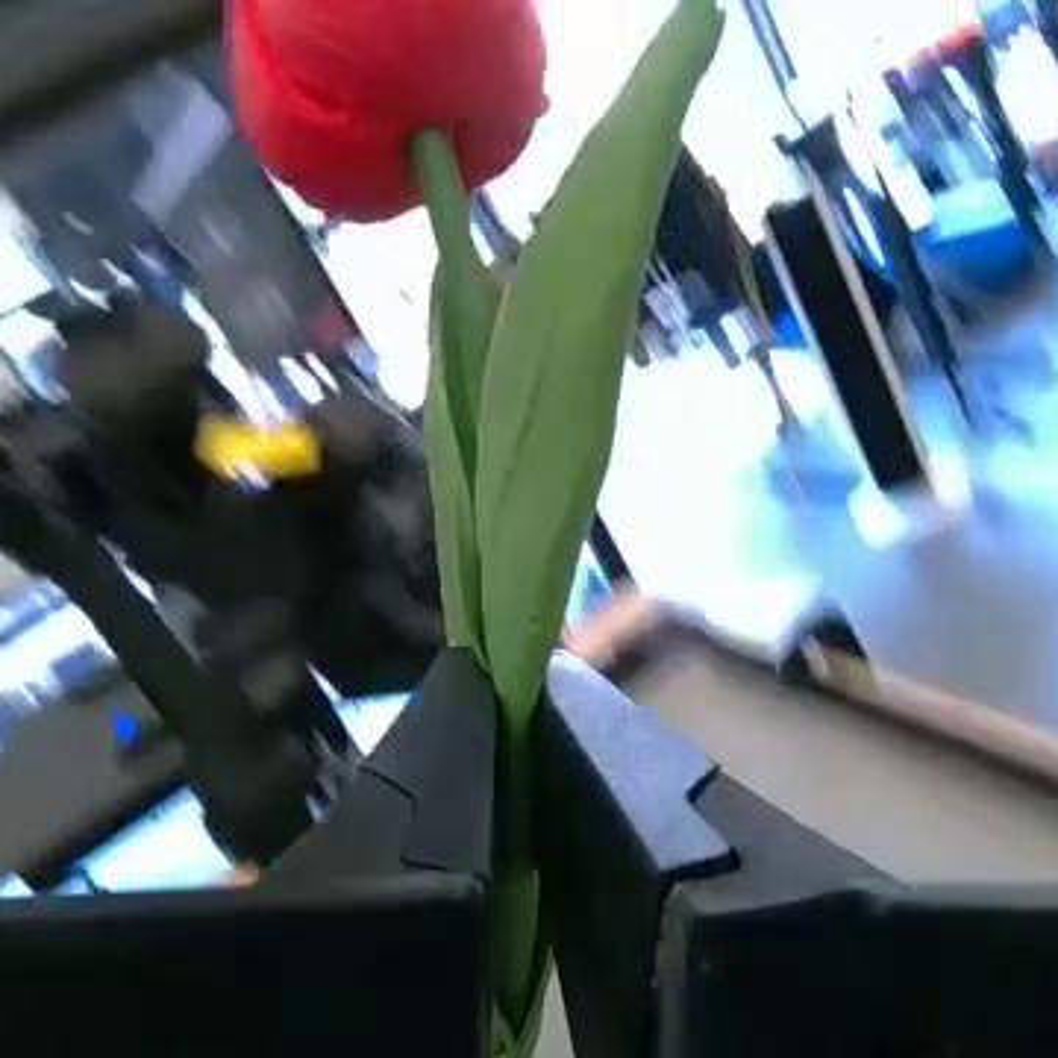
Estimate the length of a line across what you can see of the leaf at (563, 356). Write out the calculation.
Real span ≈ 1.3 cm
Endpoints: (494, 338), (622, 371)
Span in pixels = √((622 − 494)² + (371 − 338)²) = 132 px
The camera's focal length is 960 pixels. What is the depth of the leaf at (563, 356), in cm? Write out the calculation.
Depth = focal length × real span ÷ span in pixels = 960 × 1.3 ÷ 132 = 9.5 cm
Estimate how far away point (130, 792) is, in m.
1.052
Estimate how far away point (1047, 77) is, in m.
3.858
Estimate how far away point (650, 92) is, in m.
0.092
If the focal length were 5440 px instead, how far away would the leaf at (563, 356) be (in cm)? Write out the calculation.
Depth = focal length × real span ÷ span in pixels = 5440 × 1.3 ÷ 132 = 53.6 cm
